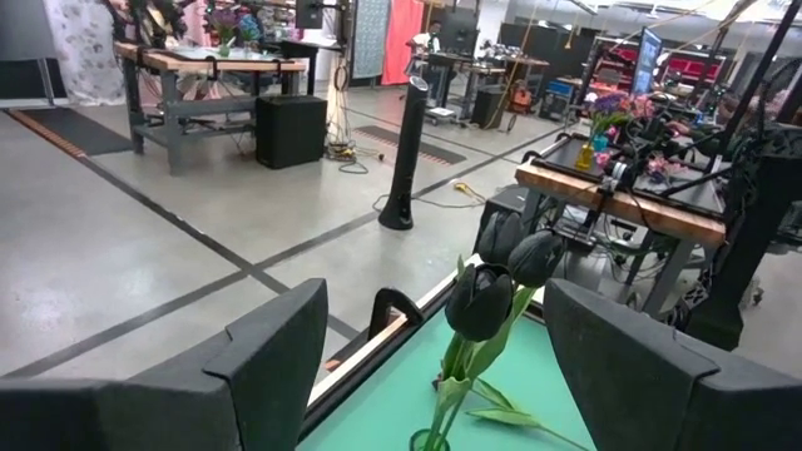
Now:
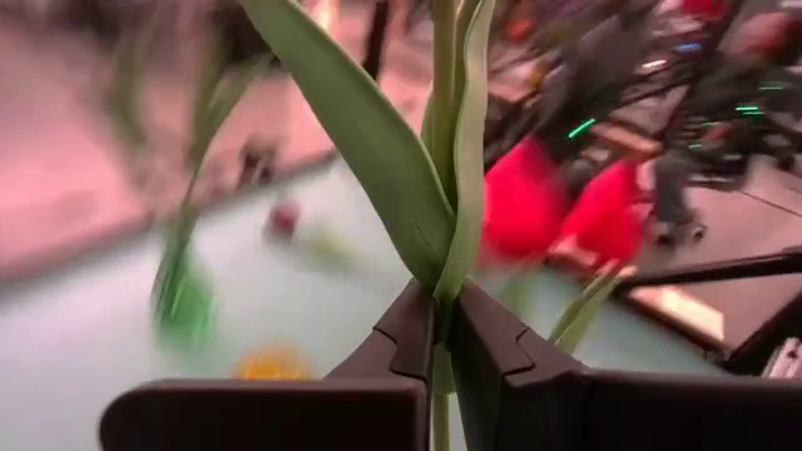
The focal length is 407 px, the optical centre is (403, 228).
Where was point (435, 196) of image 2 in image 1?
moved
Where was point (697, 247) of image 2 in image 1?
[762, 307]
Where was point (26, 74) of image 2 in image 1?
[87, 197]
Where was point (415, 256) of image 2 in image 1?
moved
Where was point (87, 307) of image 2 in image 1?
out of view
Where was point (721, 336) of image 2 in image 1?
out of view
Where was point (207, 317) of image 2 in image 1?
out of view
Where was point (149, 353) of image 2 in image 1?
out of view
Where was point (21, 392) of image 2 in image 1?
out of view
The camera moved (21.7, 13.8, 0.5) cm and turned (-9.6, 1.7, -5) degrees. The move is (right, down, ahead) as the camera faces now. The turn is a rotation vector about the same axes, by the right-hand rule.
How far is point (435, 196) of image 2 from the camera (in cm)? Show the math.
Match in image 1: it moved, so can't triangulate
Depth: about 9.8 cm
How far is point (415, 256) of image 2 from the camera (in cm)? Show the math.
Match in image 1: it moved, so can't triangulate
Depth: about 10.1 cm
